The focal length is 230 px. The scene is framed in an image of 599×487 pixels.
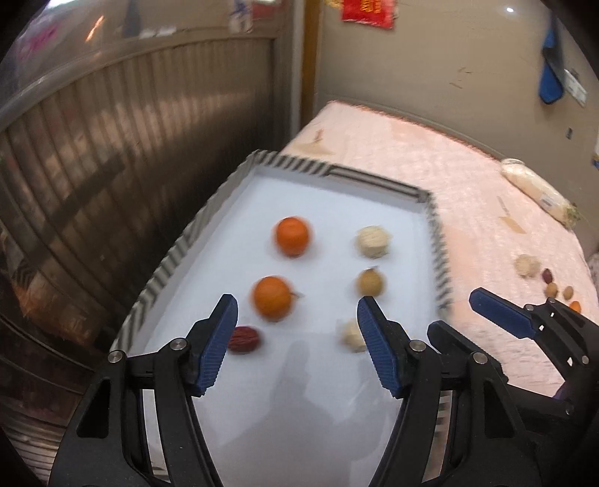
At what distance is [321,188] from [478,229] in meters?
0.236

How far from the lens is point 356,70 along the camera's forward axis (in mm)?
570

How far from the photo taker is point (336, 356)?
0.502ft

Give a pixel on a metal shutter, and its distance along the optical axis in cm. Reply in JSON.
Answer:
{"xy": [112, 168], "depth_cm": 19.5}

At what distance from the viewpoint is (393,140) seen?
0.406m

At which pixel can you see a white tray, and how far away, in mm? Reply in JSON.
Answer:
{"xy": [299, 195], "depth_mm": 264}

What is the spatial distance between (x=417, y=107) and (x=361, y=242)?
2.223 ft

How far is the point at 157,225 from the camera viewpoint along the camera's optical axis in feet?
1.002

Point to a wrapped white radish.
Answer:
(535, 191)

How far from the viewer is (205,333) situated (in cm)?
8.2

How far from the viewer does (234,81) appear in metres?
0.352

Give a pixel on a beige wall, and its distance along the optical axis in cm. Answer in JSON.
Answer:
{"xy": [430, 75], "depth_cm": 48.4}

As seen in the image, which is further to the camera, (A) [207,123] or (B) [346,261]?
(A) [207,123]

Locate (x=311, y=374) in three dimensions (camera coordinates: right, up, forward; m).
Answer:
(0.011, -0.091, 0.144)

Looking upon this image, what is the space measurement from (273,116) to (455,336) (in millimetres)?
629

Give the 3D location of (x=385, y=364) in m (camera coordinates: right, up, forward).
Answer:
(0.033, -0.045, 0.073)

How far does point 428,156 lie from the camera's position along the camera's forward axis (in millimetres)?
377

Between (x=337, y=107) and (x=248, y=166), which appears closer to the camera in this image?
(x=248, y=166)

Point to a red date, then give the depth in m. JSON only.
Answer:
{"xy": [244, 339], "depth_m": 0.145}

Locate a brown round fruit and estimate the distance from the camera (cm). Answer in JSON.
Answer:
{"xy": [370, 282], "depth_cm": 17.2}

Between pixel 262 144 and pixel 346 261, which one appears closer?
pixel 346 261

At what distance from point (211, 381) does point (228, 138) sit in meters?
0.445

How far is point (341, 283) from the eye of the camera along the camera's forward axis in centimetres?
19.4
